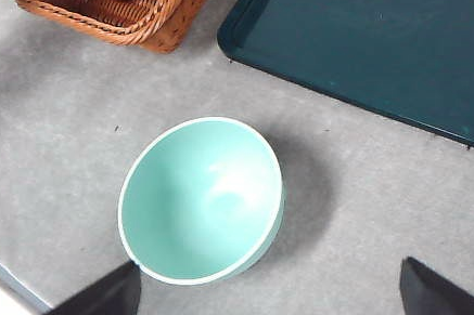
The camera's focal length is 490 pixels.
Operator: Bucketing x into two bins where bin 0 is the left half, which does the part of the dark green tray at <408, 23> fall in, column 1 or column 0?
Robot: column 1
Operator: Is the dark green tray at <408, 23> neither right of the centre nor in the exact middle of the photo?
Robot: no
